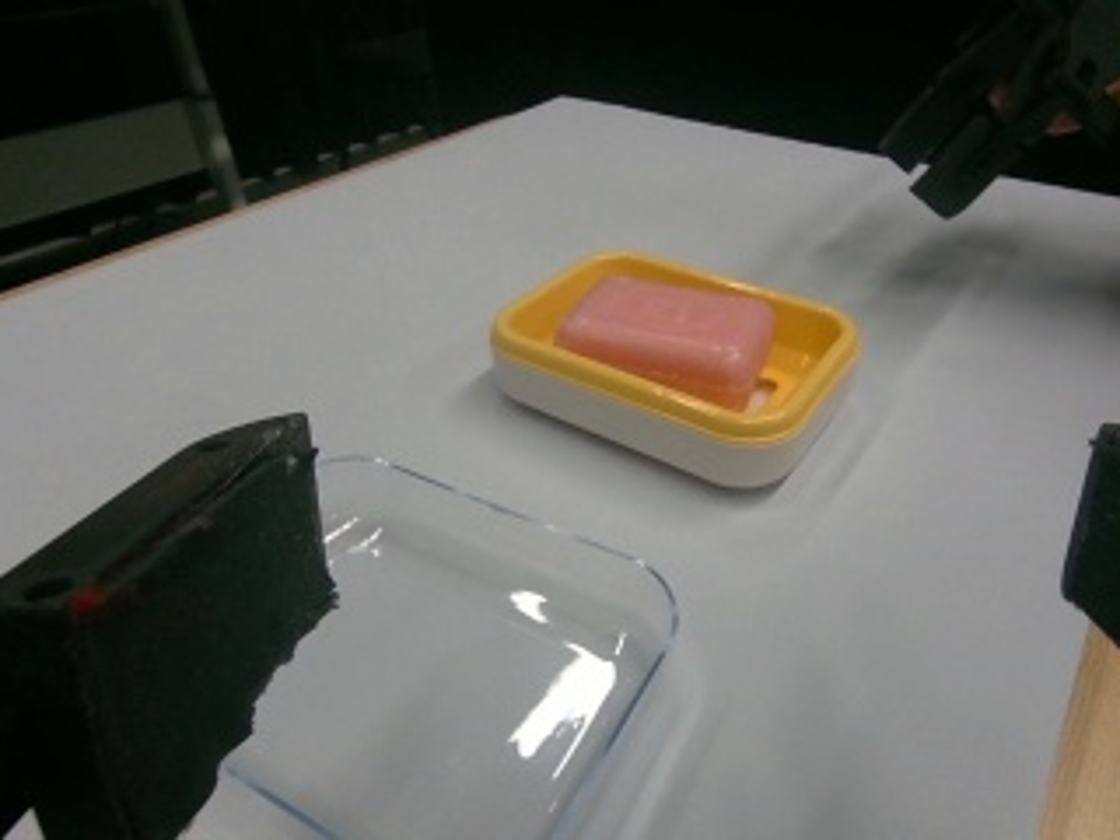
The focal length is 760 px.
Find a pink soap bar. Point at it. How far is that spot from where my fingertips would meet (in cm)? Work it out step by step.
Where the fingertips would meet: pixel (688, 470), depth: about 11.4 cm
Pink soap bar: pixel (677, 334), depth: about 28.4 cm
Ahead = object depth - fingertip depth = 28.4 - 11.4 = 17.0 cm
Right of the fingertips: about 1.0 cm
Down from the fingertips: about -4.0 cm
Distance = sqrt(ahead^2 + right^2 + down^2) = sqrt(17.0^2 + 1.0^2 + (-4.0)^2) = 17.5 cm
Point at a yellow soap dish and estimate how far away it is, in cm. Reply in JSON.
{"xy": [740, 446], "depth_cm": 25.8}
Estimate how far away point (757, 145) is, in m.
0.596
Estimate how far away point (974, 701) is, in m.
0.208
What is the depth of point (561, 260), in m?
0.433
